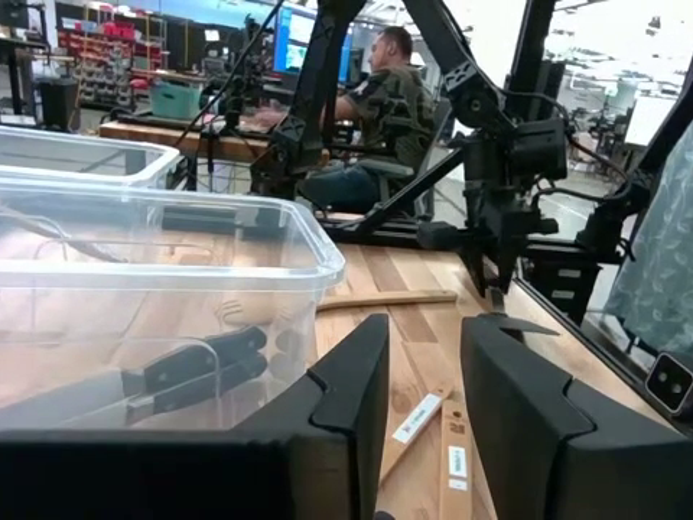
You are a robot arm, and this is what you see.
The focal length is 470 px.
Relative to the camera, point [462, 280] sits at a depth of 30.5 inches.
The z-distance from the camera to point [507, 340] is 3.5 inches.
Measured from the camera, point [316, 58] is 25.9 inches away.
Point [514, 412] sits 2.8 inches from the camera.
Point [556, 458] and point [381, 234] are 33.5 inches apart.
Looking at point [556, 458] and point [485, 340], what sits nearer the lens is point [556, 458].
